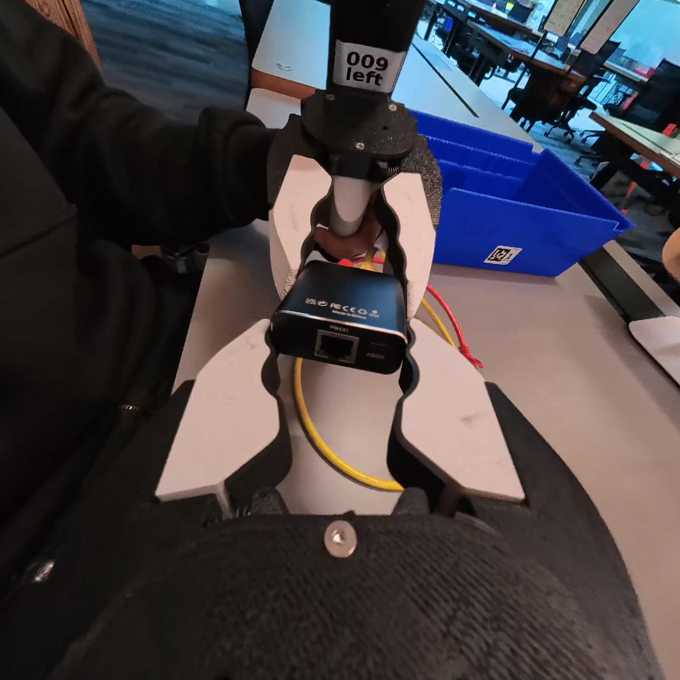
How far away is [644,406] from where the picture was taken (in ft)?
1.086

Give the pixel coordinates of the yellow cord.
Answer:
[313,434]

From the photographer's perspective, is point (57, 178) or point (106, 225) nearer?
point (57, 178)

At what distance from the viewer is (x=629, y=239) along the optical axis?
2639 mm

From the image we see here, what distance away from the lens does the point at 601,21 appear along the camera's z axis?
6.500 feet

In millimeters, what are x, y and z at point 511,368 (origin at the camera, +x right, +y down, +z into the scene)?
(187, 32, 312)

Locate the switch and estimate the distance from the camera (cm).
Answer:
(342, 294), 12.3 cm

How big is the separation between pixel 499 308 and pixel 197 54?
3.786m

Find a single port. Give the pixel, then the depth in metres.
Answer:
[336,347], 0.112 metres

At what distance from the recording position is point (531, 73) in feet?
8.408

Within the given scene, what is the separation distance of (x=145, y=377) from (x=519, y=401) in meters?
0.354

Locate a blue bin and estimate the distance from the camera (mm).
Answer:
[515,221], 333 mm

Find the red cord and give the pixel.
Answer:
(460, 334)

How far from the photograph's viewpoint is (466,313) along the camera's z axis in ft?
1.131

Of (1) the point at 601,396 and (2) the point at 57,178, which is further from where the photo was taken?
(1) the point at 601,396

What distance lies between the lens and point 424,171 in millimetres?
175

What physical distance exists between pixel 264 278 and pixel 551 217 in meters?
0.337

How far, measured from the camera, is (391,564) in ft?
0.154

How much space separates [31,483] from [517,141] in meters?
0.685

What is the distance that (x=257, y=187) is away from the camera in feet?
0.859

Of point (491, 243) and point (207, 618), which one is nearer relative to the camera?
point (207, 618)

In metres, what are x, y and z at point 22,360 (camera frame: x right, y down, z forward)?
(-0.187, 0.012, 0.168)
